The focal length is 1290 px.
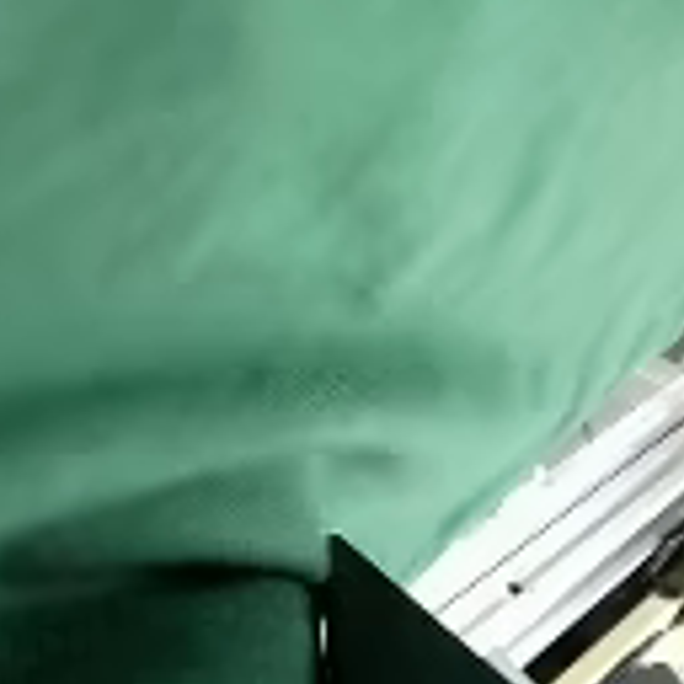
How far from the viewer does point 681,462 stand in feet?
1.771

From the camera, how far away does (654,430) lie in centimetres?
51.6

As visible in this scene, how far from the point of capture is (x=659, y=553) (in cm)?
73.9

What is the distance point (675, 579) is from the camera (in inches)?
31.08

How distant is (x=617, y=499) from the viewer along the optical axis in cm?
52.1

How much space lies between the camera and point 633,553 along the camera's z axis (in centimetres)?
67.3

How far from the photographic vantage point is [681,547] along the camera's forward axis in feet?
2.498
